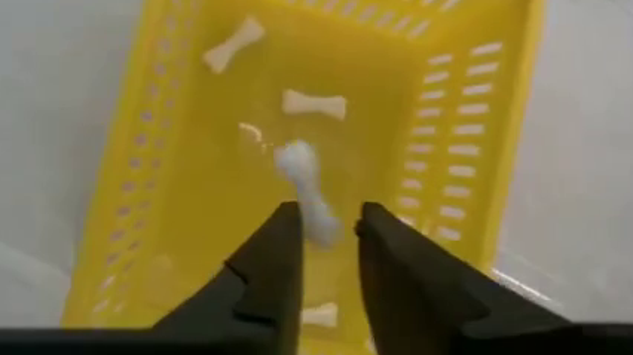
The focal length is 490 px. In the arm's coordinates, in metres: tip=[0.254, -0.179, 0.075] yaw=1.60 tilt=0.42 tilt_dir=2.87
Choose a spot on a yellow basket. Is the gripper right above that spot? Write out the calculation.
Yellow basket: at (397, 17)
Spot straight below the gripper: (294, 203)
Error right in the picture ~ 0.036 m
Error up in the picture ~ 0.069 m
Picture right, in the arm's axes = (cos(yaw), sin(yaw)) = (cos(1.60), sin(1.60)) = (-0.029, 1.000)
Picture up, in the arm's axes = (-sin(yaw), cos(yaw)) = (-1.000, -0.029)
Move = error right * picture right + error up * picture up = 0.036 * (-0.029, 1.000) + 0.069 * (-1.000, -0.029) = (-0.070, 0.034) m
New position = tip + move = (0.254, -0.179) + (-0.070, 0.034) = (0.184, -0.145) m
Distance to move = sqrt((-0.070)**2 + 0.034**2) = 0.078 m
Lined up (within 0.02 m)? 0.078 >= 0.02, so no
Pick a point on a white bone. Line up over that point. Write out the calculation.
White bone: at (248, 33)
Spot straight below the gripper: (294, 203)
Error right in the picture ~ -0.018 m
Error up in the picture ~ 0.064 m
Picture right, in the arm's axes = (cos(yaw), sin(yaw)) = (cos(1.60), sin(1.60)) = (-0.029, 1.000)
Picture up, in the arm's axes = (-sin(yaw), cos(yaw)) = (-1.000, -0.029)
Move = error right * picture right + error up * picture up = -0.018 * (-0.029, 1.000) + 0.064 * (-1.000, -0.029) = (-0.063, -0.020) m
New position = tip + move = (0.254, -0.179) + (-0.063, -0.020) = (0.191, -0.199) m
Distance to move = sqrt((-0.063)**2 + (-0.020)**2) = 0.066 m
Lined up to begin with (within 0.02 m)? 0.066 >= 0.02, so no
